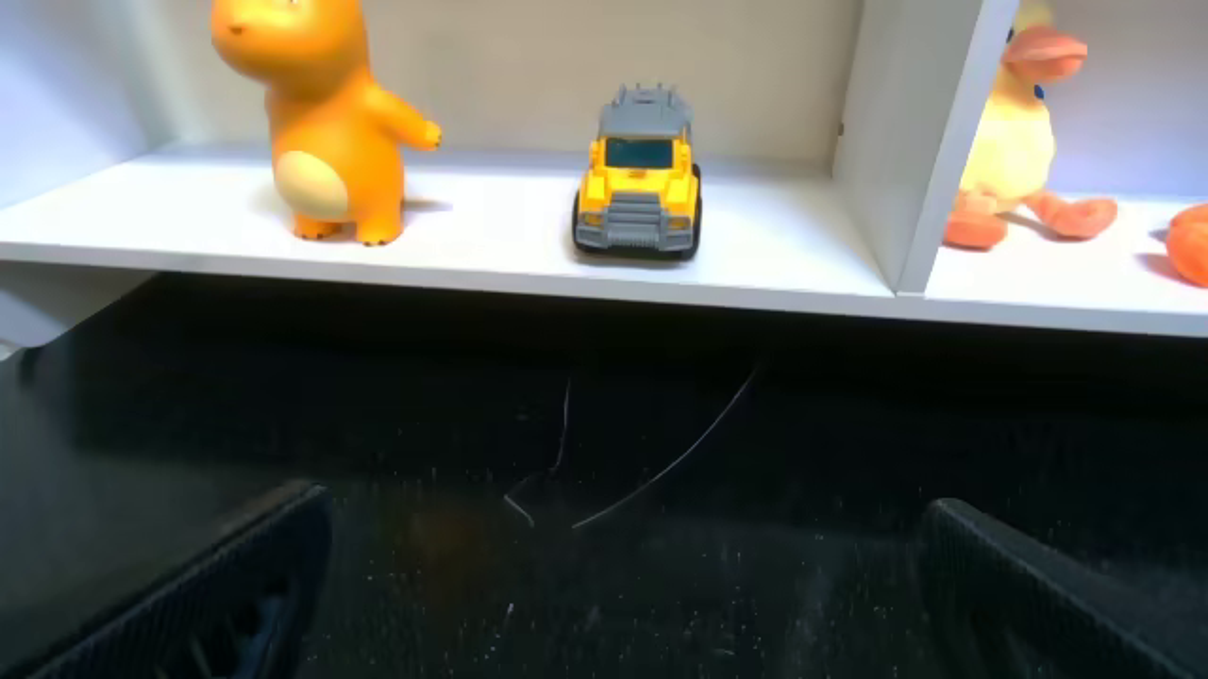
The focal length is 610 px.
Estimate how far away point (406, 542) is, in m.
0.278
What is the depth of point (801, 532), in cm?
27.9
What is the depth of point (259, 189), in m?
0.408
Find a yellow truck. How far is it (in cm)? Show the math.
Position in the image: (640, 174)
Edge pixels: (589, 166), (698, 174)
Apparent size = sqrt((698 - 589)^2 + (174 - 166)^2) = 109 px
Real size ≈ 5.3 cm
Distance from the camera = focal length * real size / apparent size = 610 * 5.3 / 109 = 29.7 cm
